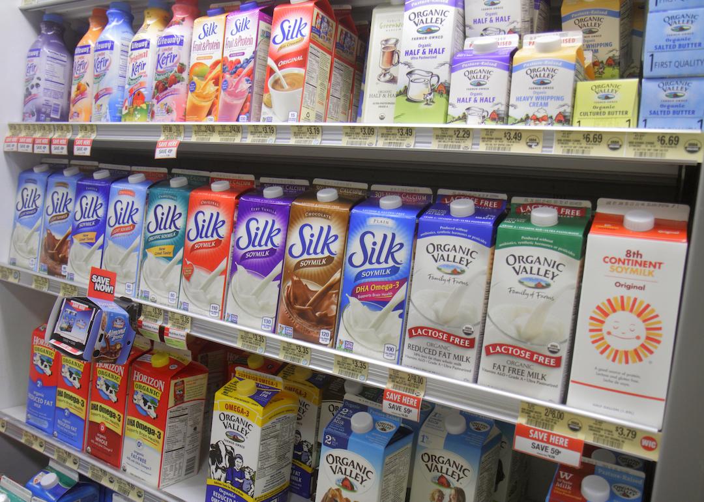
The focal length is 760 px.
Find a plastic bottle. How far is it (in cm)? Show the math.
Position in the image: (85, 69)
Edges: (77, 121), (96, 8)
Size in the image = sqrt((96 - 77)^2 + (121 - 8)^2) = 115 px
Real size: about 22.5 cm
Distance = focal length * real size / size in the image = 760 * 22.5 / 115 = 148.7 cm
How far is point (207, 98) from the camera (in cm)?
130.7
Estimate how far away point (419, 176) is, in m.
1.342
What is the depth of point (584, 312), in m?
0.957
